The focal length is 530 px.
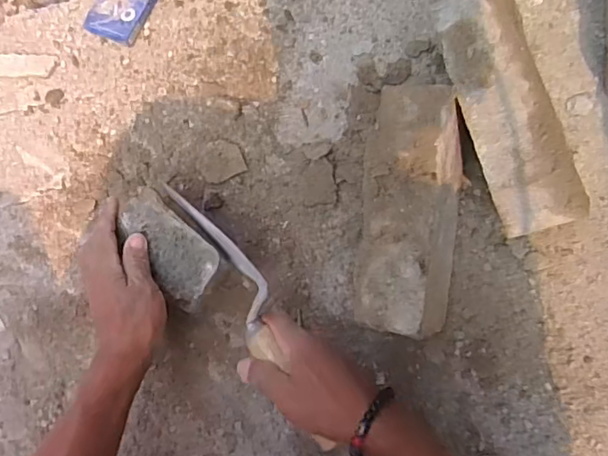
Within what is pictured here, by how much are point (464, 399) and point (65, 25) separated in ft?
1.915

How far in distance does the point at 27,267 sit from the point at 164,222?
18.1 cm

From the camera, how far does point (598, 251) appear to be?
1.628ft

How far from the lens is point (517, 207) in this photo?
16.85 inches

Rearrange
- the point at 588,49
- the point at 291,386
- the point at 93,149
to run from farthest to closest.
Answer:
1. the point at 93,149
2. the point at 588,49
3. the point at 291,386

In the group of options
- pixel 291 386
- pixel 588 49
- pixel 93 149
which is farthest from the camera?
pixel 93 149

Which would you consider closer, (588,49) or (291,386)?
(291,386)

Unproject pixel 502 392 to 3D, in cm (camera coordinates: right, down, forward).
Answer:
(18.6, 15.4, 51.6)

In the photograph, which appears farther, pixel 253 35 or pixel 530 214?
pixel 253 35

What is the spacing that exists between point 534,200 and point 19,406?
513 millimetres

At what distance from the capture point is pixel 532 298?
51.6 centimetres

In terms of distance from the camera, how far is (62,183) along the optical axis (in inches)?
22.22

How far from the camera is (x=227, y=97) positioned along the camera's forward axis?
22.81 inches

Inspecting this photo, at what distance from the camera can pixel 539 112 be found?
0.419 metres

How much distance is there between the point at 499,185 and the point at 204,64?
34.4 centimetres

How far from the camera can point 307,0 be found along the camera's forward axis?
1.946 feet

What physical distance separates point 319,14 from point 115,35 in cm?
22.9

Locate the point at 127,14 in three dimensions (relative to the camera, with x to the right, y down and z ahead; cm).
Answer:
(-19.8, -23.9, 57.7)

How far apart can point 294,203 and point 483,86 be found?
0.729 ft

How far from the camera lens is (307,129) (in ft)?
1.903

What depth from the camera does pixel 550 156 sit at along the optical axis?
0.415 meters

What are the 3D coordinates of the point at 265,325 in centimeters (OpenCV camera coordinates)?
(-3.4, 8.4, 46.5)

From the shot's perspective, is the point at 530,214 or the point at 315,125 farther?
the point at 315,125
